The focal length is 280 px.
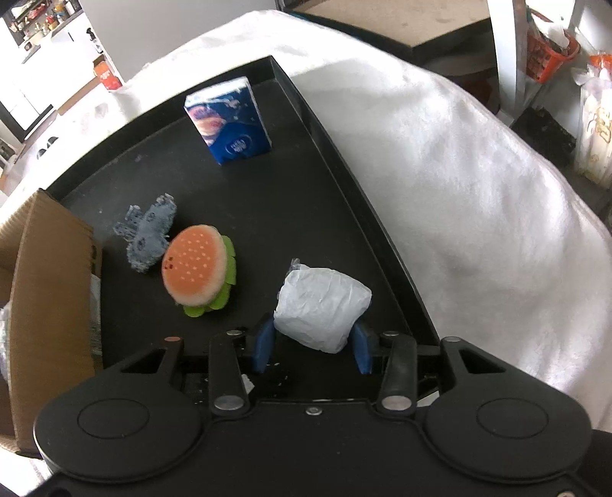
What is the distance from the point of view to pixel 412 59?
0.912 feet

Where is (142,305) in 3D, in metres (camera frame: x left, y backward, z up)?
(0.130, -0.186, -0.041)

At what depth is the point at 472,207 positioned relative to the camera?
180 millimetres

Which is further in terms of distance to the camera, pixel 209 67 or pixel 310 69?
pixel 209 67

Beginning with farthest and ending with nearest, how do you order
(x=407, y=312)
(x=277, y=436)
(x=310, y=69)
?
1. (x=310, y=69)
2. (x=407, y=312)
3. (x=277, y=436)

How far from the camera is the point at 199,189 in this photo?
22.6cm

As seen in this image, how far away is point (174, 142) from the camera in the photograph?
0.262m

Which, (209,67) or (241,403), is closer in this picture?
(241,403)

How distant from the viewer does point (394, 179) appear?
196mm

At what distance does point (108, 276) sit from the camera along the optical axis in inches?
8.00

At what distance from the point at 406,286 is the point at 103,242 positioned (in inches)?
10.54

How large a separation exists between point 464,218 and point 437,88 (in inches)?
5.84

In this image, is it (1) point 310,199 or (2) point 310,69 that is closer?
(1) point 310,199

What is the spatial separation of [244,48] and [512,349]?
476 mm

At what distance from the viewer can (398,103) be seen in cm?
22.9

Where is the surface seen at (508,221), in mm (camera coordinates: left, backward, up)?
(-142, -172, 23)

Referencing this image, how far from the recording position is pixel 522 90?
0.335 m

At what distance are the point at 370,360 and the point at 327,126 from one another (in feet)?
0.671

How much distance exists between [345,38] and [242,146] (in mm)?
234

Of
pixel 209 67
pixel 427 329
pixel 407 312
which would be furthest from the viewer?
pixel 209 67

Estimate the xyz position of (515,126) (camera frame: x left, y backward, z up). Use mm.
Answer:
(-419, -441, 262)

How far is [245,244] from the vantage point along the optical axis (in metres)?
0.196

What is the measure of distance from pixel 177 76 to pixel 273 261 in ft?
1.240
